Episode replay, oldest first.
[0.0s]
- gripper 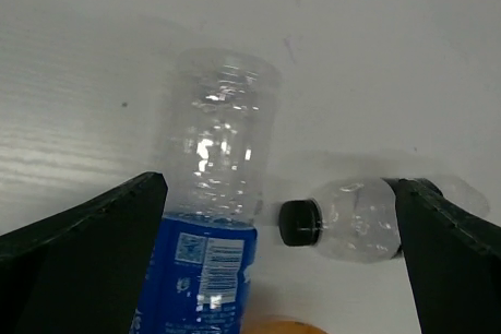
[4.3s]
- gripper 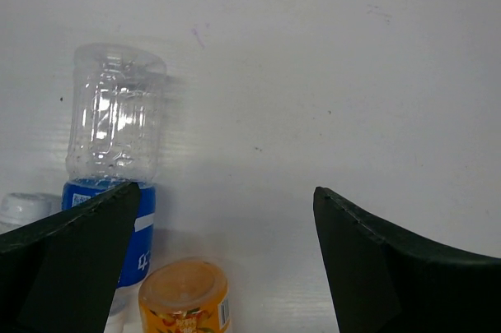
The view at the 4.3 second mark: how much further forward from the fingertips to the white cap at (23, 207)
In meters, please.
0.026 meters
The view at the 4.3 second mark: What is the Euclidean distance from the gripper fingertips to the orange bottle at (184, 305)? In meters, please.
0.104 meters
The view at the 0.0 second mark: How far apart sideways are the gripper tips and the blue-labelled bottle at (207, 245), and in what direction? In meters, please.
0.038 meters to the left
